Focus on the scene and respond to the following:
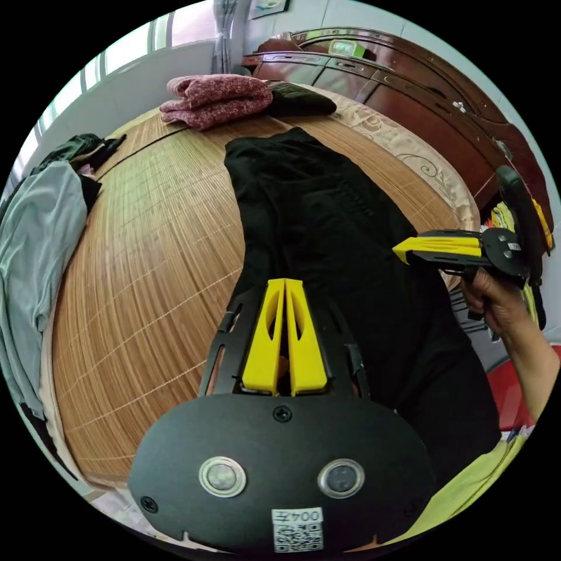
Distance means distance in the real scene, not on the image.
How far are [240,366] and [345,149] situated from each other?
0.564 m

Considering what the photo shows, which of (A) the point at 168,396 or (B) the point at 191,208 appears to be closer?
(A) the point at 168,396

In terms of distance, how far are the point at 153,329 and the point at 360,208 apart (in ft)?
1.169

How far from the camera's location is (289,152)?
264 millimetres

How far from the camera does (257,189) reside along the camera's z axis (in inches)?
9.21

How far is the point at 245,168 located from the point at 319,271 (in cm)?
21.8

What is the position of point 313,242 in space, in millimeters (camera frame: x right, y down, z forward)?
(42, -57, 214)

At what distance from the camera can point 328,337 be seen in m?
0.079

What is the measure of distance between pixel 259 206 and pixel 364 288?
0.186m

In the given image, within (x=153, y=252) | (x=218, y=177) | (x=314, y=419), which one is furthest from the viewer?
(x=218, y=177)

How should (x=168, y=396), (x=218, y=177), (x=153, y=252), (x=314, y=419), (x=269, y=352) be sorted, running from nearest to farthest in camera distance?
(x=314, y=419) < (x=269, y=352) < (x=168, y=396) < (x=153, y=252) < (x=218, y=177)

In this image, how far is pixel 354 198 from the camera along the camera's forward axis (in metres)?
0.244

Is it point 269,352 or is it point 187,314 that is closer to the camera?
point 269,352

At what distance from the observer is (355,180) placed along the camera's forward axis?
260 millimetres

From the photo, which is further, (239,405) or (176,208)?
(176,208)

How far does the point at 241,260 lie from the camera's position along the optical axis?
0.216 meters

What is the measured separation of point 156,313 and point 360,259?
0.934 feet

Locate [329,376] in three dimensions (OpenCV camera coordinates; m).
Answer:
(0.020, 0.039, 0.063)

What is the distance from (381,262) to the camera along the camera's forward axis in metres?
0.207

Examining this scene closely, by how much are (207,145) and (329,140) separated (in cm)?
36.0

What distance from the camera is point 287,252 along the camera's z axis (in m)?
0.206

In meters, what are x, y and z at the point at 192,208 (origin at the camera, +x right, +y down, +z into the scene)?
(-0.155, -0.132, 0.244)

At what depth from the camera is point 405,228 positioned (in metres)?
0.236
